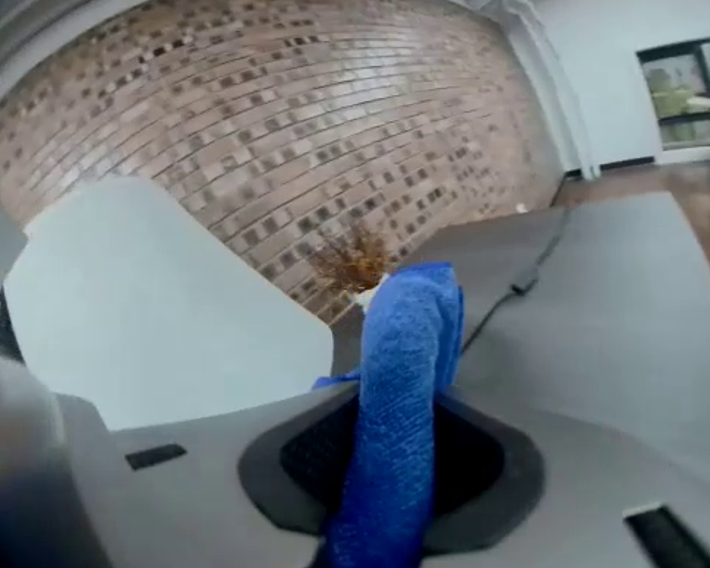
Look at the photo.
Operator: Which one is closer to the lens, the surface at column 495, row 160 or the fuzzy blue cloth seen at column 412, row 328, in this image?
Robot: The fuzzy blue cloth seen at column 412, row 328.
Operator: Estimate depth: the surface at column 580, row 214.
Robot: Approximately 361 mm.
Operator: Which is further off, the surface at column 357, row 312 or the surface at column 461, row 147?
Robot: The surface at column 461, row 147.
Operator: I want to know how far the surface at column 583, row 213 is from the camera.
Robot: Approximately 357 mm.
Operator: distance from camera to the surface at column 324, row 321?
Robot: Approximately 801 mm.
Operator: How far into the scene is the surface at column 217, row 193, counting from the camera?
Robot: Approximately 621 mm.
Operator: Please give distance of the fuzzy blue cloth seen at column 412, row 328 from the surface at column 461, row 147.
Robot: Approximately 1388 mm.
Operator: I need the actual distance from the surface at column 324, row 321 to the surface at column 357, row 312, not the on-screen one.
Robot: Approximately 192 mm.
